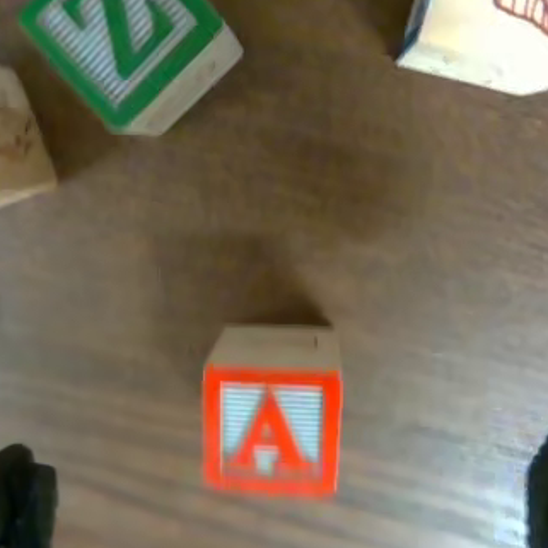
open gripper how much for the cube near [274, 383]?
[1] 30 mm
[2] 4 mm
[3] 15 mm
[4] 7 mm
1

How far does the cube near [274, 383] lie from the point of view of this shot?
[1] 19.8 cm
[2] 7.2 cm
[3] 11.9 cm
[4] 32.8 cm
3

